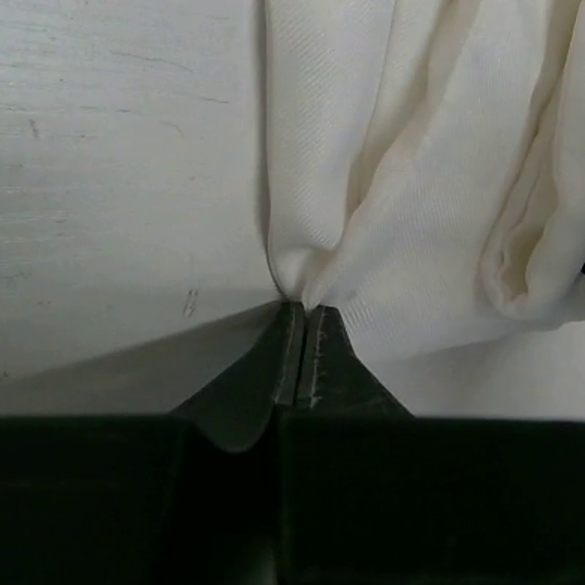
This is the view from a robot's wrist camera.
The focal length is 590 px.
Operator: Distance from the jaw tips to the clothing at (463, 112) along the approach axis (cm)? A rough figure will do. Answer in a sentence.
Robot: The approach-axis offset between the TCP and the clothing at (463, 112) is 5 cm.
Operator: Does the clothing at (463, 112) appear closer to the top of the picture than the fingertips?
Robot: Yes.
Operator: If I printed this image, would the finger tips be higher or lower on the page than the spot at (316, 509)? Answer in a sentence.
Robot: The finger tips are higher in the image.
